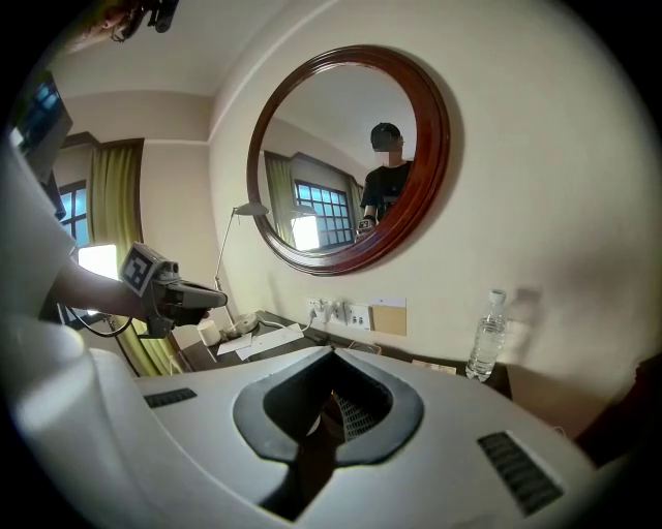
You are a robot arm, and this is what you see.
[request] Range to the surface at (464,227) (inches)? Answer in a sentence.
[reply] The camera sees the surface at (464,227) at a depth of 10.4 inches.
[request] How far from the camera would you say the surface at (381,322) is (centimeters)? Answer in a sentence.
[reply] Along the camera's viewing axis, the surface at (381,322) is 43.8 centimeters out.
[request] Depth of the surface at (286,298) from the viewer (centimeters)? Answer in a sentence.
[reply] The distance between the lens and the surface at (286,298) is 70.7 centimeters.
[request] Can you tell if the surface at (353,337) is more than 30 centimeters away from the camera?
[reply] Yep.
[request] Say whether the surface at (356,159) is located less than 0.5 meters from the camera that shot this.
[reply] Yep.
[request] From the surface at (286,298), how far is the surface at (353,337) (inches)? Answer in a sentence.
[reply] The segment joining the surface at (286,298) and the surface at (353,337) has a length of 14.2 inches.
